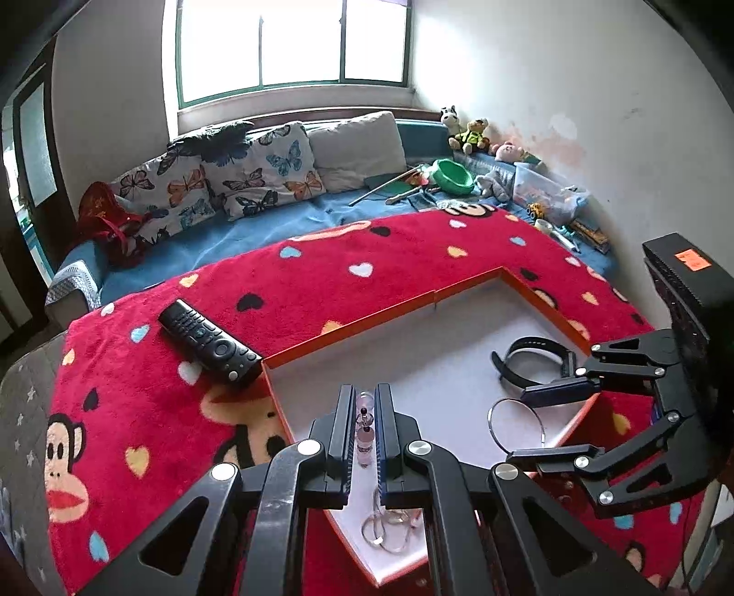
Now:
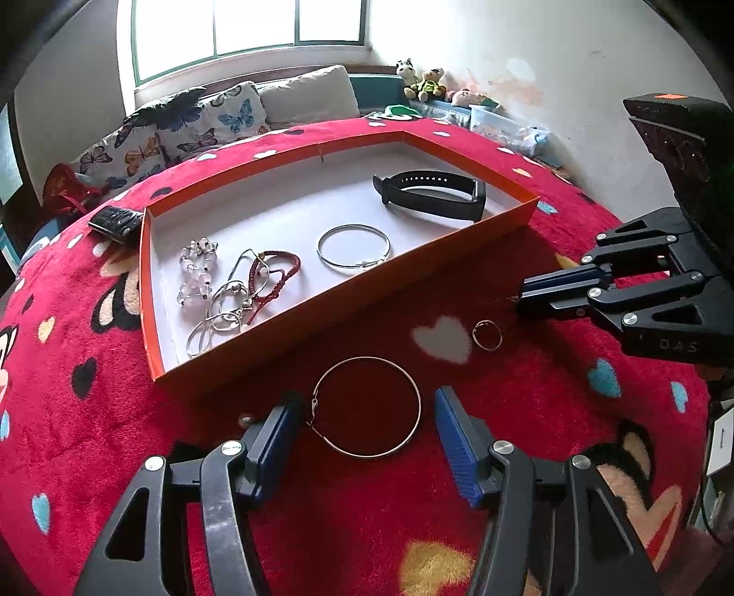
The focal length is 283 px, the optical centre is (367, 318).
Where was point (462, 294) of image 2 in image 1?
hidden
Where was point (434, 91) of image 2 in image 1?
[478, 143]
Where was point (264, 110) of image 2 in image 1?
[312, 154]
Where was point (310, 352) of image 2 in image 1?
hidden
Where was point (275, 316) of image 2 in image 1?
hidden
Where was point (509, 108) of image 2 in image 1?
[551, 167]
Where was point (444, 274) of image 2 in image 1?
hidden
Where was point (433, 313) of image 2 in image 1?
hidden
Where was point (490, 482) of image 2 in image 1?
on the gripper
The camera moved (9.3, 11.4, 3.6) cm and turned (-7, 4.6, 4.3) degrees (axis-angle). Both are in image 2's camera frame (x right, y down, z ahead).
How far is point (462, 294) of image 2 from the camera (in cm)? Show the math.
Same point in image 1: hidden, so can't triangulate
Depth by eye ≈ 16.5 cm
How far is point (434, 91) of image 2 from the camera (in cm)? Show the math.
Same point in image 1: (478, 143)
Lens distortion: too large to triangulate
Depth by eye ≈ 145.8 cm
